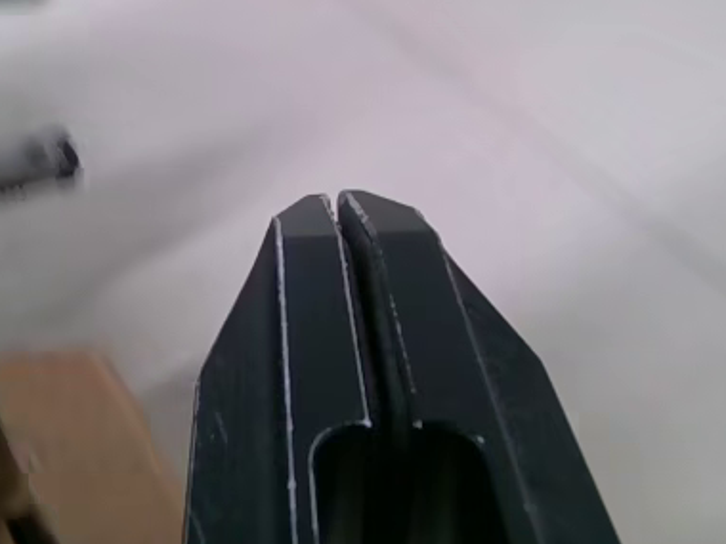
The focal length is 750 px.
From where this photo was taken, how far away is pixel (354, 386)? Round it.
6 cm
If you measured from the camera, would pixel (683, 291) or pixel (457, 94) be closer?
pixel (683, 291)
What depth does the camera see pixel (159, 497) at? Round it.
13 cm
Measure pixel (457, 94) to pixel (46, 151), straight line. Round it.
19 cm
